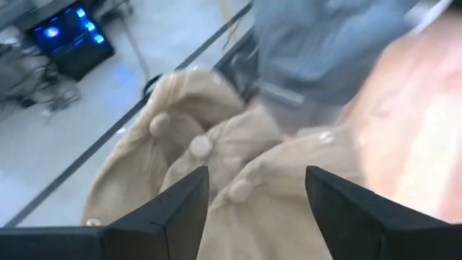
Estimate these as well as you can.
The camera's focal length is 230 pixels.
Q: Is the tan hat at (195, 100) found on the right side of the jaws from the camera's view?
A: nope
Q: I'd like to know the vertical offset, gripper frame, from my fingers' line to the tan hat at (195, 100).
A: up by 1.9 cm
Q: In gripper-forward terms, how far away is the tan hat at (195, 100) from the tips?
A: 6.9 cm
